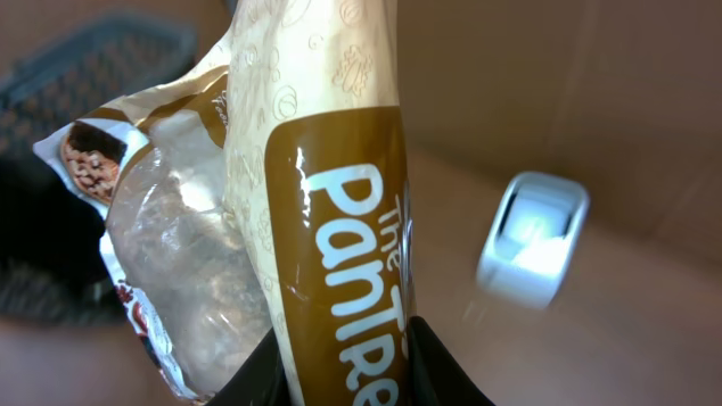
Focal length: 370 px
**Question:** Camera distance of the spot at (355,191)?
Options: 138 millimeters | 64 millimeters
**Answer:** 64 millimeters

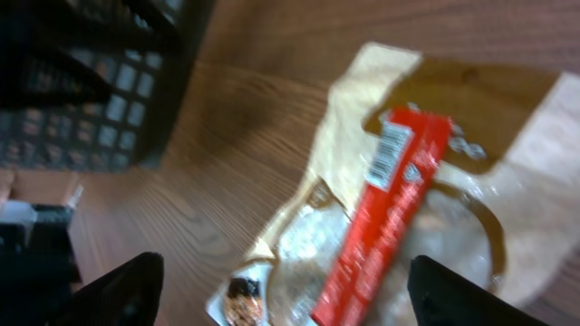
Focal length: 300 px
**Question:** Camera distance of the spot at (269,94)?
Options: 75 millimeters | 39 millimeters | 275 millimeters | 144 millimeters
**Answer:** 275 millimeters

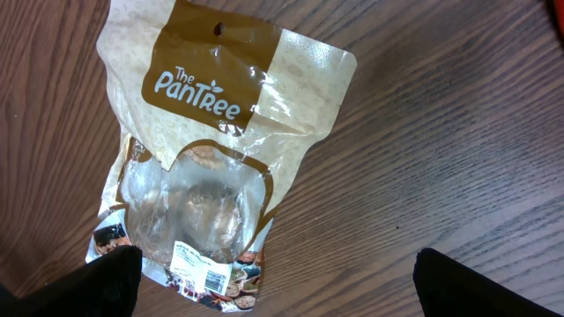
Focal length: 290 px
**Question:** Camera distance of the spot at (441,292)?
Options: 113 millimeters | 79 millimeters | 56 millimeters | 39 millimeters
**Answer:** 79 millimeters

